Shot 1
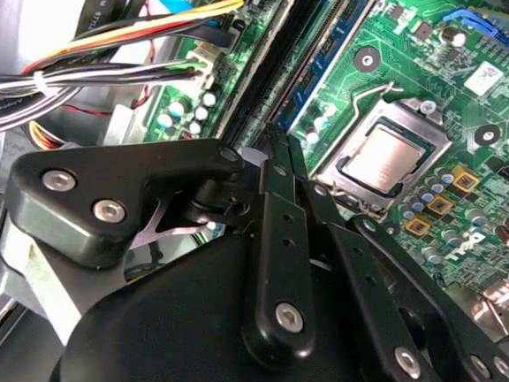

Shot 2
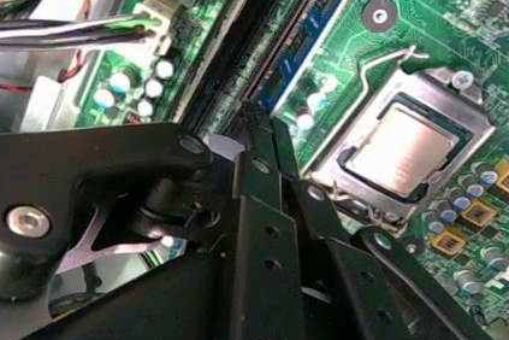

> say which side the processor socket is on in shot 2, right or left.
Right.
